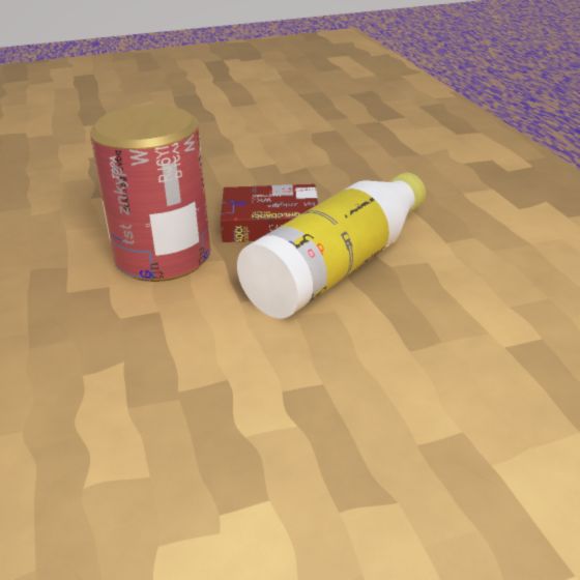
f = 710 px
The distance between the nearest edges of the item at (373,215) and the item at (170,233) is 2.0 inches.
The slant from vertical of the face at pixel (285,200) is 90 deg.
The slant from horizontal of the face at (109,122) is 0 deg.
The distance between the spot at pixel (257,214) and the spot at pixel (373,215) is 4.0 inches.
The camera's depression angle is 34 deg.
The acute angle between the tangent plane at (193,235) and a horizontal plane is 90 deg.
